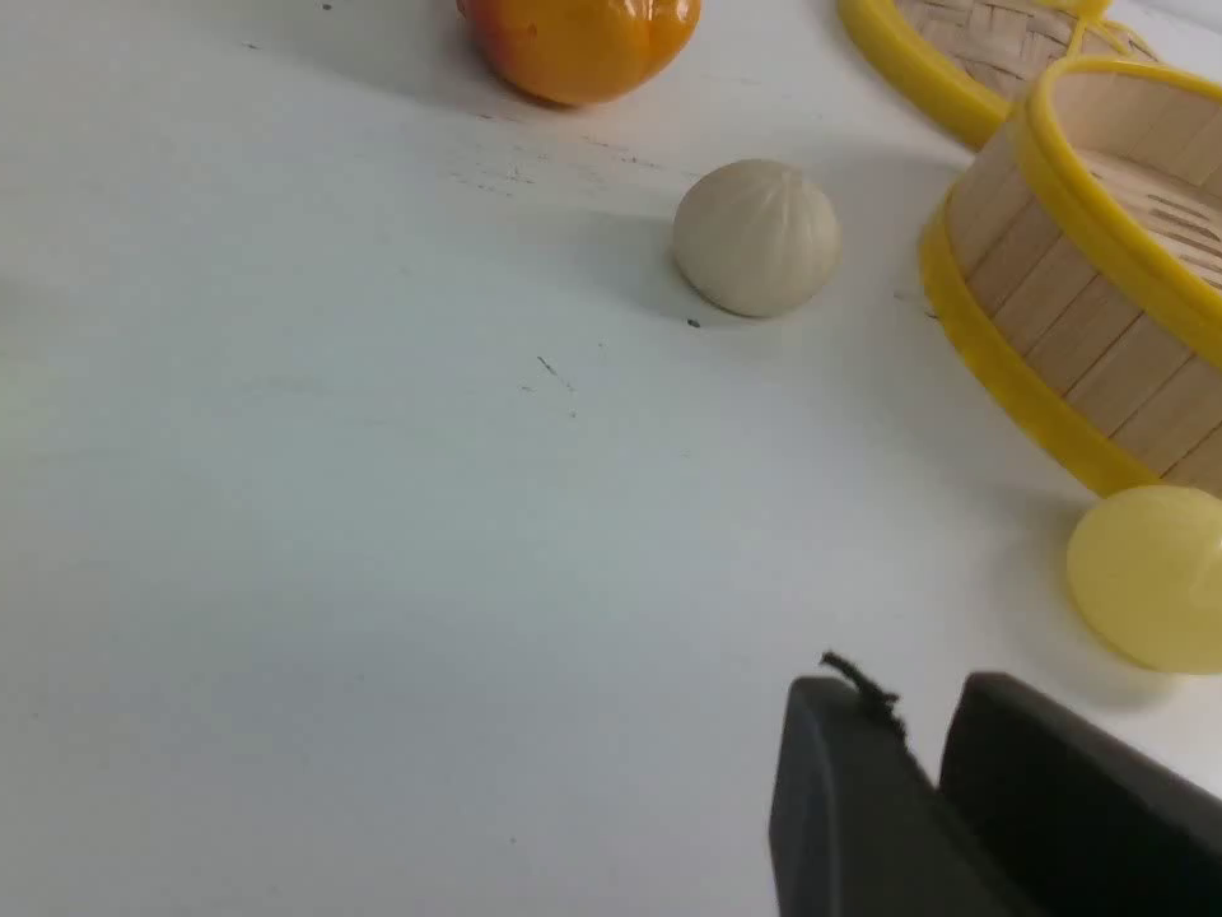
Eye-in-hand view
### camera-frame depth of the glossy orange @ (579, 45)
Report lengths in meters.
0.376

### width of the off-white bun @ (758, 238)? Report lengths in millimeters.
47

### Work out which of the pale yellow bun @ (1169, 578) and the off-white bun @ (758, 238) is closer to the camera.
pale yellow bun

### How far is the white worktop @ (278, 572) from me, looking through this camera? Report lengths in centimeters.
23.9

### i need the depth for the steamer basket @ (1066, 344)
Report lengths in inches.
14.0

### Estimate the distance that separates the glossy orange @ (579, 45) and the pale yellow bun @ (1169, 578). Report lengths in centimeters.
23.3

